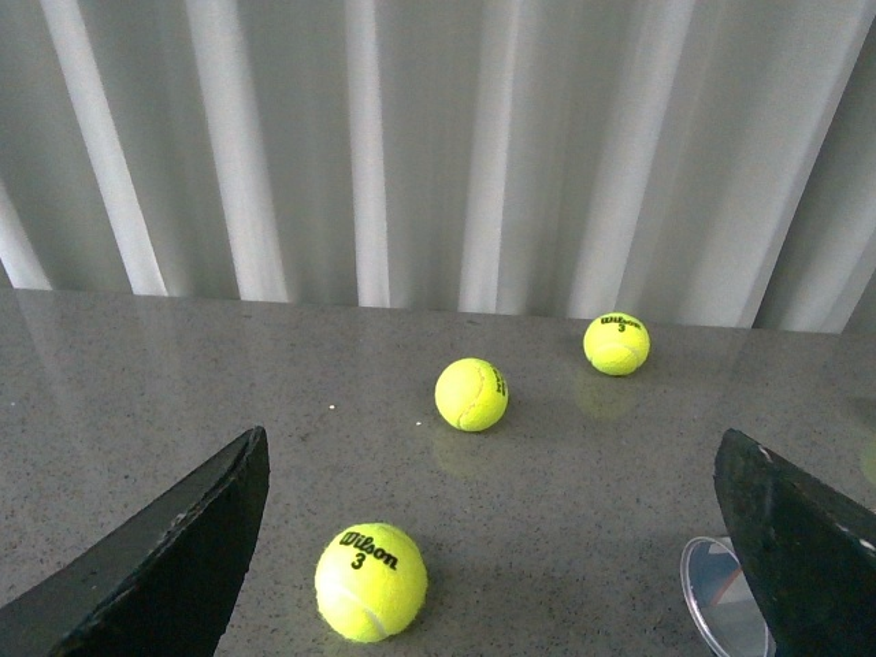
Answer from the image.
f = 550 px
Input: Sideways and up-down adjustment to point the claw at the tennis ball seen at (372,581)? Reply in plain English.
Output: Adjust 4.6 cm left and 20.7 cm down.
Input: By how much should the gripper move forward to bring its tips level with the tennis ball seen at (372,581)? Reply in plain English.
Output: 12.2 cm forward.
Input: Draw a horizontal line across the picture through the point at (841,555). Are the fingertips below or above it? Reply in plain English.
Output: The fingertips appear above the point at (841,555) in the picture.
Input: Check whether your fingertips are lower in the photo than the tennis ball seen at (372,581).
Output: No.
